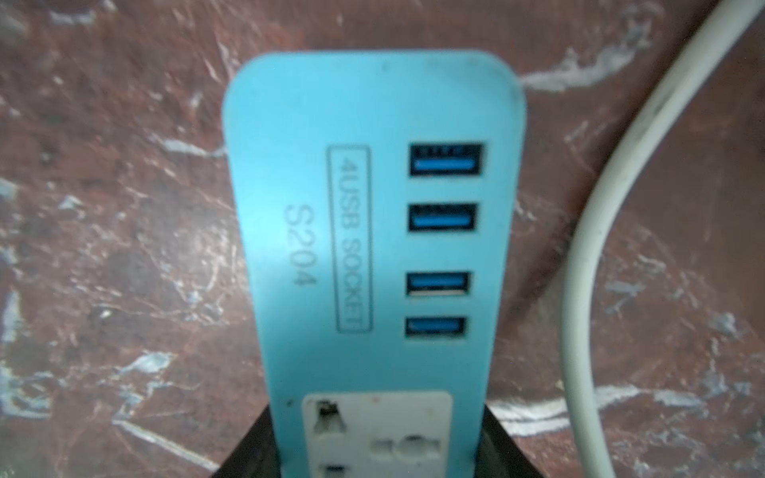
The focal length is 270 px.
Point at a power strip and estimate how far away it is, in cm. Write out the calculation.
Position in the image: (402, 281)
Opposite edges: (248, 264), (504, 264)
Size in the image = 504 - 248 = 256 px
Physical size ≈ 4.9 cm
Depth = focal length × physical size / size in the image = 270 × 4.9 / 256 = 5.2 cm
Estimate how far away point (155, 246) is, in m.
0.082
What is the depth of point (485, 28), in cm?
6.5
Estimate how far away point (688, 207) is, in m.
0.080
